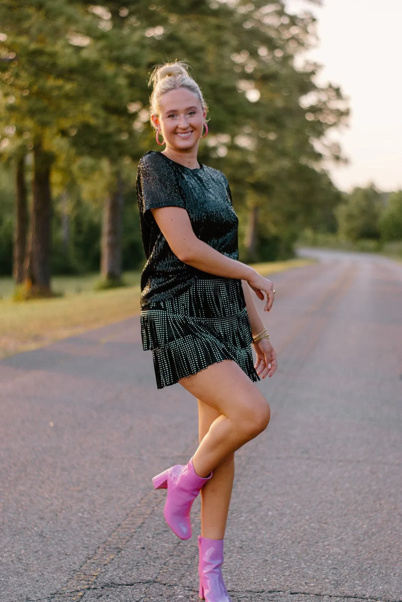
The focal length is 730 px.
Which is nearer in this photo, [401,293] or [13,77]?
[13,77]

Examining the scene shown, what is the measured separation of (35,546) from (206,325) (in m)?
1.44

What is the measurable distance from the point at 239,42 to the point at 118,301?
639 inches

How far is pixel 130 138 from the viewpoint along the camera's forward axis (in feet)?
61.2

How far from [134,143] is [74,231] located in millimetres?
37995

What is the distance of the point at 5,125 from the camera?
1684cm

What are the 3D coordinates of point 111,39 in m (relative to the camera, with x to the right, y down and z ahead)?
(-1.77, -5.17, 14.45)

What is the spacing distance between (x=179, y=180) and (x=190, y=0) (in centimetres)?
1869

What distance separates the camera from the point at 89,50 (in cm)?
1412

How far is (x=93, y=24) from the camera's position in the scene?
555 inches

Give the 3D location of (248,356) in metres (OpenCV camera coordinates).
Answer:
(0.19, 0.22, 2.91)

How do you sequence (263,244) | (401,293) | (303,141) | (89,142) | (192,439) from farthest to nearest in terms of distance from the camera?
(263,244), (303,141), (401,293), (89,142), (192,439)

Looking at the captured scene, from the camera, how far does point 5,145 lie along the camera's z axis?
67.4 feet

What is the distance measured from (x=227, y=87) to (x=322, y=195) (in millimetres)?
23665

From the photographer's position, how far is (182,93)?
280 cm

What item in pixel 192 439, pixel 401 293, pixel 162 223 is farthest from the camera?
pixel 401 293

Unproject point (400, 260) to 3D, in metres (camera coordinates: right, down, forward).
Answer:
(17.50, -3.60, 64.12)

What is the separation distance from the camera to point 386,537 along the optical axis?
355 cm

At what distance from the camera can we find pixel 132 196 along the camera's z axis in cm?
5159

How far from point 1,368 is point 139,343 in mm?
2487

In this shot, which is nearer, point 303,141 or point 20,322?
point 20,322

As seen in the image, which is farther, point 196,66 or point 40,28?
point 196,66

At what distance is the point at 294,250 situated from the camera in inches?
2499
